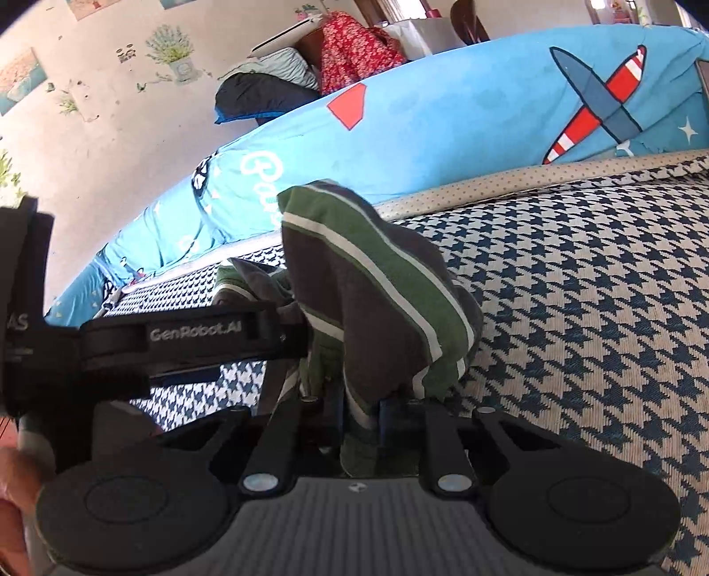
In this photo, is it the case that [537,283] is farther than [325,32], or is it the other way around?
[325,32]

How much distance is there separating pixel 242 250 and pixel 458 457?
0.548 metres

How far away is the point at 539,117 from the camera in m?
0.277

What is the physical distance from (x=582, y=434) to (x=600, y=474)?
0.114 meters

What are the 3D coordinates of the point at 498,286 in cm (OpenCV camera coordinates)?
(10.9, -1.7, 23.7)

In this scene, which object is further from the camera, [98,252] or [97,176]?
[97,176]

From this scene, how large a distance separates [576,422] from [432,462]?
0.132 m

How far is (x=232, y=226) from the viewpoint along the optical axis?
0.560 m

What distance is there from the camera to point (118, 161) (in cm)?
119.7

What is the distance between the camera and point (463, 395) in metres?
0.192

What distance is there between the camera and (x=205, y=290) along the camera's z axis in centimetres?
51.8

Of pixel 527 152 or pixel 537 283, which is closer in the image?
pixel 537 283

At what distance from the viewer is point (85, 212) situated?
3.678 feet

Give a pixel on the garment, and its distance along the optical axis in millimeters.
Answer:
(377, 284), 109 millimeters

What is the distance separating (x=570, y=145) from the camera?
0.274 metres

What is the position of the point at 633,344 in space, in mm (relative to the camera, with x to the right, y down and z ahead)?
(166, 22, 146)

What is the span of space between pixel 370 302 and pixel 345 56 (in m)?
1.377

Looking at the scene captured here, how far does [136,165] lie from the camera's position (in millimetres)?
1272
